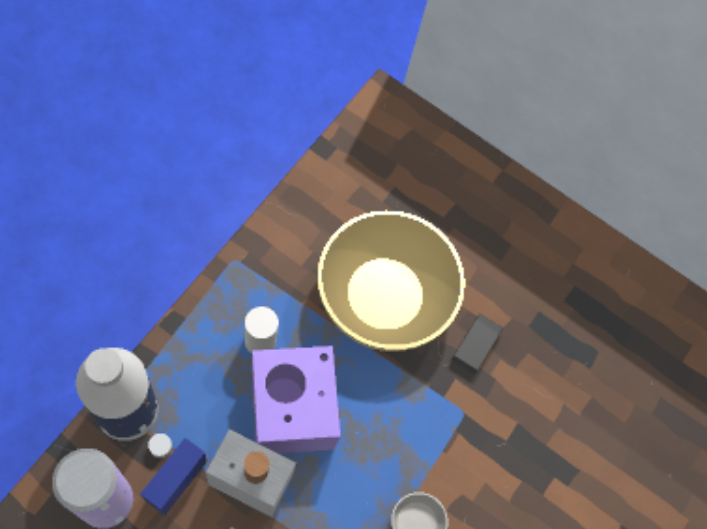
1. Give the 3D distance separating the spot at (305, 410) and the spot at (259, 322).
4 inches
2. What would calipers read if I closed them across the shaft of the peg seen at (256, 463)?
1 inch
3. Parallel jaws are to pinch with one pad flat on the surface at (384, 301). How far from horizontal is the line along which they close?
90 deg
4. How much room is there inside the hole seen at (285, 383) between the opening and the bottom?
2 inches
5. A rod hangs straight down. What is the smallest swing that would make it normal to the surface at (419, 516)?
1 deg
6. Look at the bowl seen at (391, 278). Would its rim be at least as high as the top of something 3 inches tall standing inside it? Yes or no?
No
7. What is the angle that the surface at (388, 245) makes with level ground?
40 deg
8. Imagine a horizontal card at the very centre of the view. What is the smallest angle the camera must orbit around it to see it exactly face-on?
23 deg
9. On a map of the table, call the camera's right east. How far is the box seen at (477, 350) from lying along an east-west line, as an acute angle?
58 deg
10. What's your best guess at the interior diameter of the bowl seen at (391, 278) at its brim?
6 inches
